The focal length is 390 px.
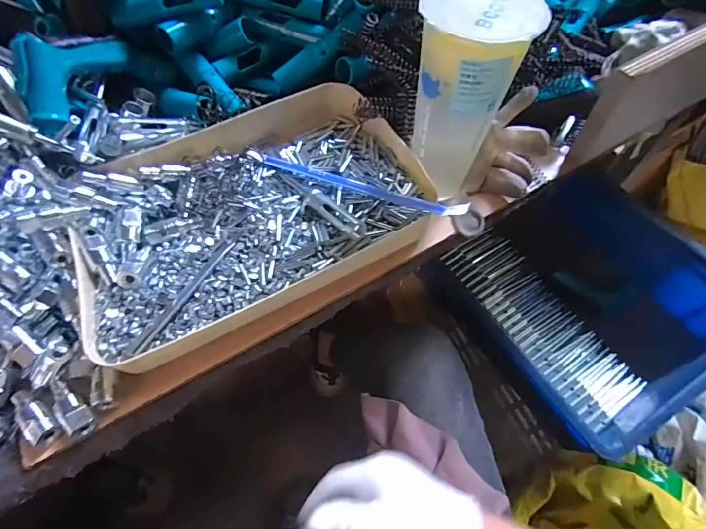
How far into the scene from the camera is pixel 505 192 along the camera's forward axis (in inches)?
15.89

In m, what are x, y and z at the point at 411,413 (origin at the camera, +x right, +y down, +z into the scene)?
(0.066, 0.168, 0.438)

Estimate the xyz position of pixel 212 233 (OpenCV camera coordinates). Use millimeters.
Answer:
(-136, -30, 375)

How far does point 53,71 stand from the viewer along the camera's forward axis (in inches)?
14.52

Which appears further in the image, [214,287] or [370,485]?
[214,287]

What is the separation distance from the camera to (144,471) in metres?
0.768

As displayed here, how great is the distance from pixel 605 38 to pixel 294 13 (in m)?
0.388

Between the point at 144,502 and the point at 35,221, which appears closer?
the point at 35,221

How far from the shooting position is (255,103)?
17.11 inches

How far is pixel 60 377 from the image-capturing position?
0.323 m

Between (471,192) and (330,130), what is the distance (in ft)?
0.604

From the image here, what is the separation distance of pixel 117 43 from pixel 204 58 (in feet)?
0.295

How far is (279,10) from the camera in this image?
18.02 inches

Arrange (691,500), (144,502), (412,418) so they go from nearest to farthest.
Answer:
(412,418) < (691,500) < (144,502)

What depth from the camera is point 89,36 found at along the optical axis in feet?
1.348

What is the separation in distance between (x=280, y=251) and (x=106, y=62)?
0.294 m

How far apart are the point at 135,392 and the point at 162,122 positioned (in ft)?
0.898

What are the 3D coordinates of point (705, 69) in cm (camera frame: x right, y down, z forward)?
(46.4, -25.7, 51.1)

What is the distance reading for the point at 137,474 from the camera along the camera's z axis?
75.9cm

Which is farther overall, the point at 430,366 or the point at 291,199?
the point at 430,366

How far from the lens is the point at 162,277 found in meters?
0.350

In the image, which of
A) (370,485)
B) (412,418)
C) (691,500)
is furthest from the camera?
(691,500)

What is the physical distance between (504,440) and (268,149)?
0.562 m
